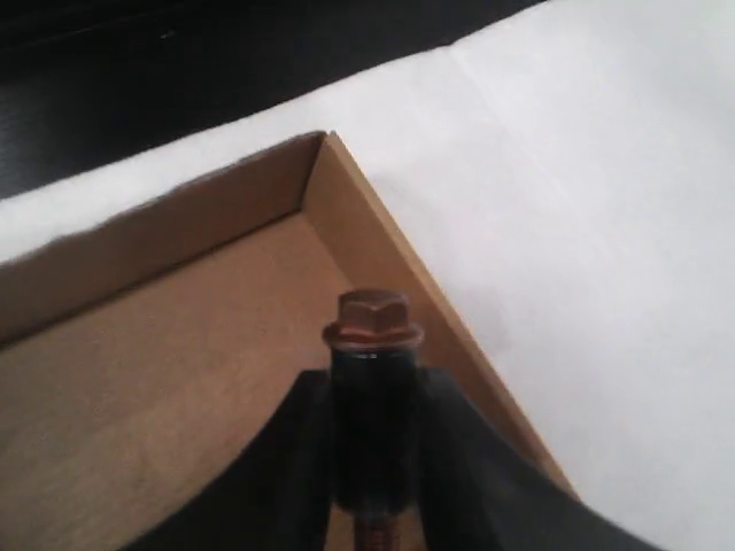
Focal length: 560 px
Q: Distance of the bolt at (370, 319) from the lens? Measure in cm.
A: 10.3cm
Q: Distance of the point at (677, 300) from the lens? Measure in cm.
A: 22.8cm
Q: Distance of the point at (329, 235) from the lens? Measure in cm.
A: 19.5cm
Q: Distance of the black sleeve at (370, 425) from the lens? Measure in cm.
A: 10.2cm
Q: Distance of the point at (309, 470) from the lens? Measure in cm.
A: 8.1cm
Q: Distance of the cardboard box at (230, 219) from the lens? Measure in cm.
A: 18.0cm
